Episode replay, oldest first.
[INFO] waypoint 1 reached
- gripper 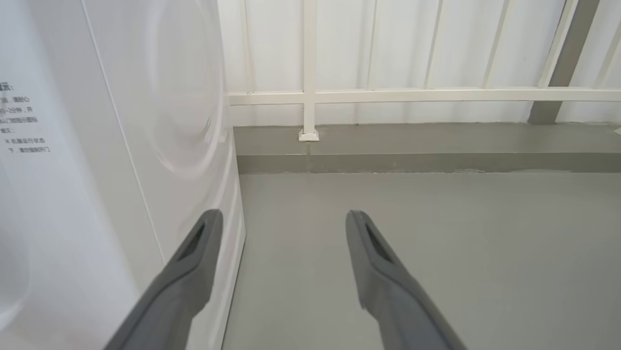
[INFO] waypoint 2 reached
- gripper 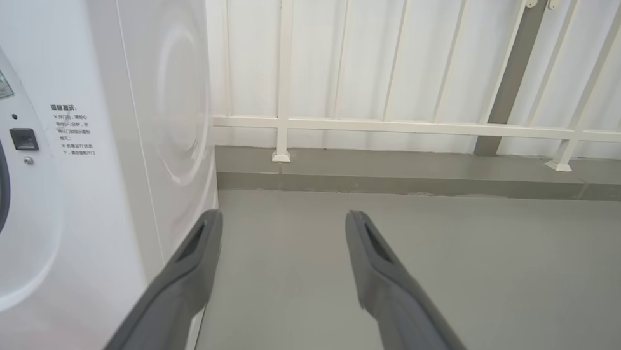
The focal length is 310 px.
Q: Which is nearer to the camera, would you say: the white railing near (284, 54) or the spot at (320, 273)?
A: The spot at (320, 273) is closer.
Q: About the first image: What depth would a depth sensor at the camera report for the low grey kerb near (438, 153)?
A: I'd estimate 97.8 centimeters.
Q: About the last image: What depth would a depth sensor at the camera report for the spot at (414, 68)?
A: Around 112.2 centimeters.
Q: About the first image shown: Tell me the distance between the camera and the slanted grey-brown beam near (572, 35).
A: Its depth is about 97.9 centimeters.
